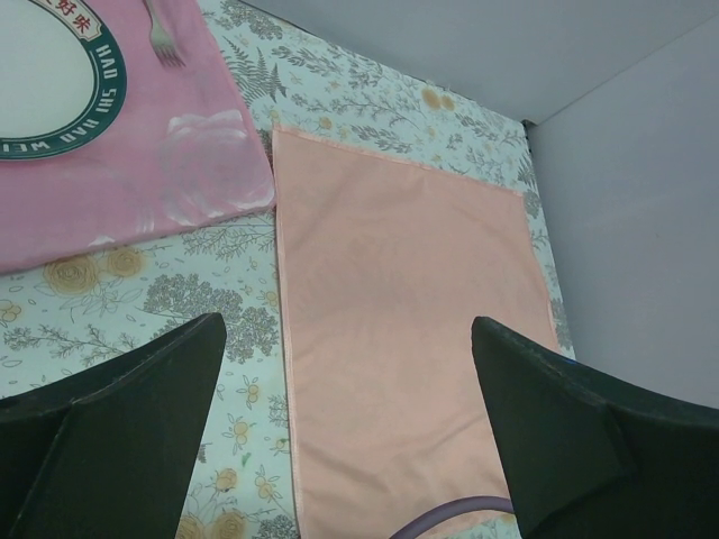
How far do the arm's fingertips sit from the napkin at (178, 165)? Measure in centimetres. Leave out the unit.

35.0

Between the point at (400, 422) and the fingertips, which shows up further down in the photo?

the point at (400, 422)

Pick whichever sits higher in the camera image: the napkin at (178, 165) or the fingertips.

the napkin at (178, 165)

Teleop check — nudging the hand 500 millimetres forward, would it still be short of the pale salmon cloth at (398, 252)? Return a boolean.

false

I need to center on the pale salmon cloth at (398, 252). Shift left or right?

right

